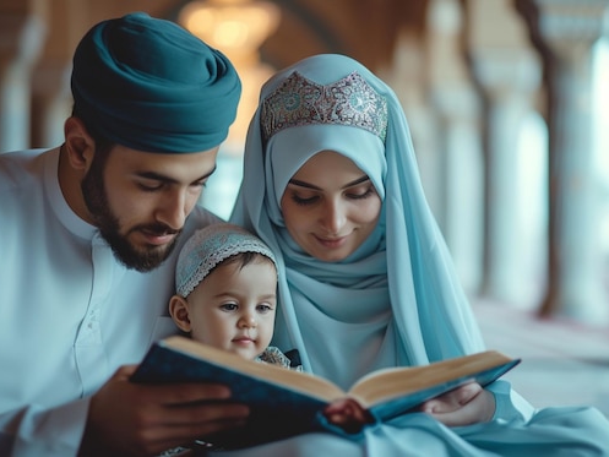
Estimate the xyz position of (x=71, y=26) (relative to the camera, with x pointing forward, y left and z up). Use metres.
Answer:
(14.75, 3.50, 3.04)

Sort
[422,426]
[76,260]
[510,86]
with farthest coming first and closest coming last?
[510,86]
[76,260]
[422,426]

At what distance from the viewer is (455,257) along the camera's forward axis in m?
15.0

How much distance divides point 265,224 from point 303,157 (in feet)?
0.82

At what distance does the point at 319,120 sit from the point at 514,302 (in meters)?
10.4

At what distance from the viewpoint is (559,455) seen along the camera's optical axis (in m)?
2.01

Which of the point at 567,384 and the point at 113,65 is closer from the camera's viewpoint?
the point at 113,65

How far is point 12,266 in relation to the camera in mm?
2305

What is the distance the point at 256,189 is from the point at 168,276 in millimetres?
335

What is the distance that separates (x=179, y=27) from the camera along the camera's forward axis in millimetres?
2344

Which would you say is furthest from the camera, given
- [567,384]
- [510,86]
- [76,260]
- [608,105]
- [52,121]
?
[608,105]

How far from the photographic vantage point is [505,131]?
12379 mm

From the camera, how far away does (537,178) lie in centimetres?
2489

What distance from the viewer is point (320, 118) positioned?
103 inches

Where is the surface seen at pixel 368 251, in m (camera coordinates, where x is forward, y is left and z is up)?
(2.68, -0.17, -0.06)

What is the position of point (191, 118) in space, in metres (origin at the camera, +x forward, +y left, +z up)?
(2.17, 0.25, 0.24)

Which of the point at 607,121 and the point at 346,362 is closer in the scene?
the point at 346,362

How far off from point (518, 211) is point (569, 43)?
3693 millimetres

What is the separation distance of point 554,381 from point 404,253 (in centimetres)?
327

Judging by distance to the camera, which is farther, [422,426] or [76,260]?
[76,260]

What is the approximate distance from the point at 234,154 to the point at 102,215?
2868 cm

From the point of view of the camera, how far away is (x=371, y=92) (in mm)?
2691

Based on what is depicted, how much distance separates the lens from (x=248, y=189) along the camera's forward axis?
2.68 m
